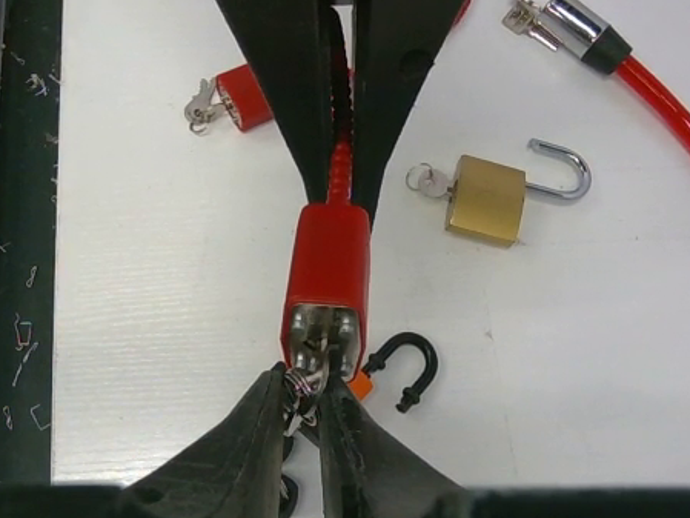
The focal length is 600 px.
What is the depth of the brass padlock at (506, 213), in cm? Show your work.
Real size ≈ 4.8 cm
Endpoints: (495, 163), (513, 241)
Size in pixels = √((513 - 495)² + (241 - 163)²) = 80 px
Depth = focal length · real size / size in pixels = 600 · 4.8 / 80 = 36.0 cm
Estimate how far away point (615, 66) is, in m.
0.381
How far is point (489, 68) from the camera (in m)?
0.387
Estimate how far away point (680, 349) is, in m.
0.345
